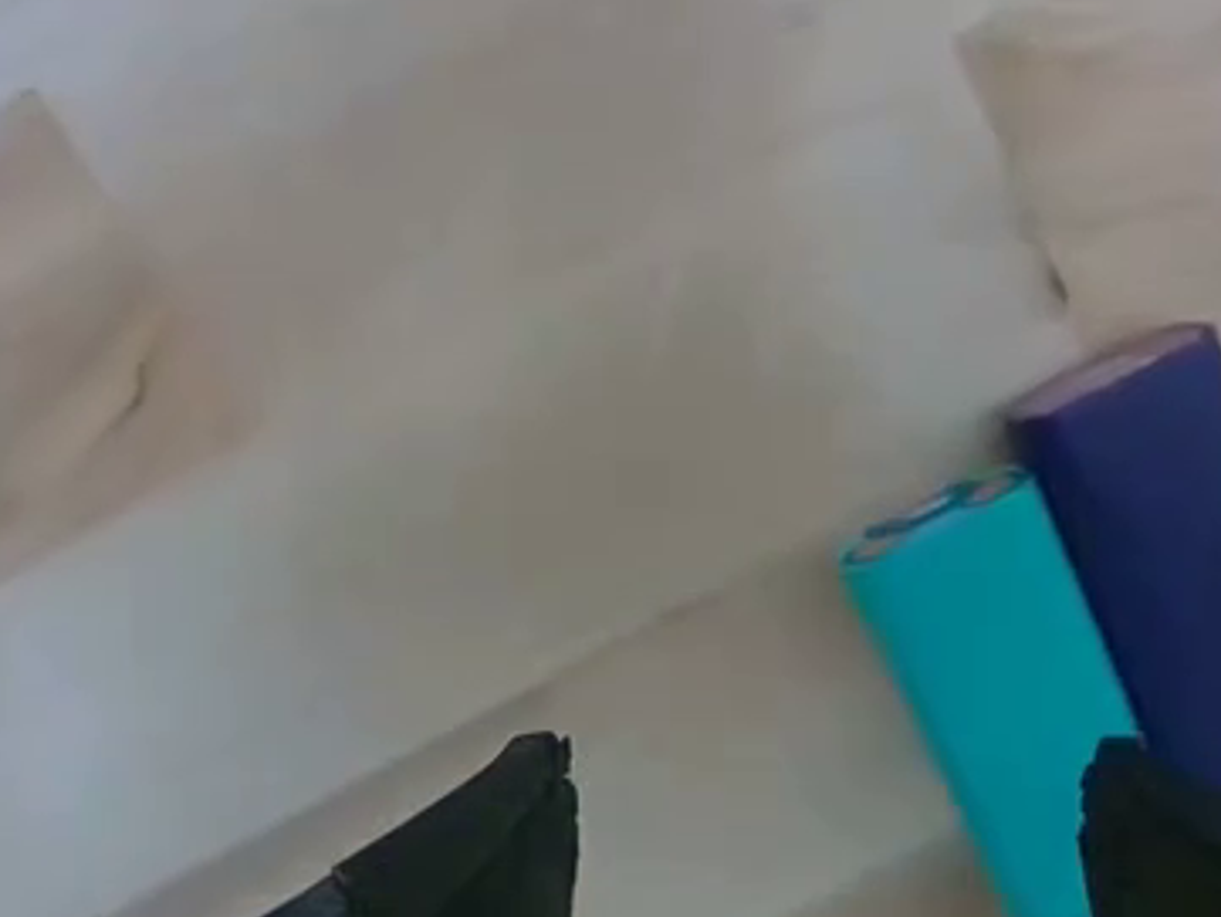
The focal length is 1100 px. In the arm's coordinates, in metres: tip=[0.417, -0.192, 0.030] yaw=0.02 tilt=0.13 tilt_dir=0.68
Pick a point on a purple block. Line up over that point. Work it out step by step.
Purple block: at (1205, 583)
Spot straight below the gripper: (785, 672)
Offset right in the picture ≈ 0.047 m
Offset up in the picture ≈ 0.015 m
Picture right, in the arm's axes = (cos(yaw), sin(yaw)) = (cos(0.02), sin(0.02)) = (1.000, 0.020)
Picture up, in the arm's axes = (-sin(yaw), cos(yaw)) = (-0.020, 1.000)
Move = offset right · picture right + offset up · picture up = 0.047 · (1.000, 0.020) + 0.015 · (-0.020, 1.000) = (0.047, 0.016) m
New position = tip + move = (0.417, -0.192) + (0.047, 0.016) = (0.464, -0.176) m
Length of the move = √(0.047² + 0.016²) = 0.050 m
Lined up before the move (within 0.02 m)? 0.050 ≥ 0.02, so no
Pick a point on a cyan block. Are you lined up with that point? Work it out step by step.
Cyan block: at (1002, 735)
Spot straight below the gripper: (785, 672)
Offset right in the picture ≈ 0.024 m
Offset up in the picture ≈ -0.003 m
Picture right, in the arm's axes = (cos(yaw), sin(yaw)) = (cos(0.02), sin(0.02)) = (1.000, 0.020)
Picture up, in the arm's axes = (-sin(yaw), cos(yaw)) = (-0.020, 1.000)
Move = offset right · picture right + offset up · picture up = 0.024 · (1.000, 0.020) + (-0.003) · (-0.020, 1.000) = (0.024, -0.003) m
New position = tip + move = (0.417, -0.192) + (0.024, -0.003) = (0.441, -0.195) m
Length of the move = √(0.024² + (-0.003)²) = 0.024 m
Lined up (within 0.02 m)? 0.024 ≥ 0.02, so no
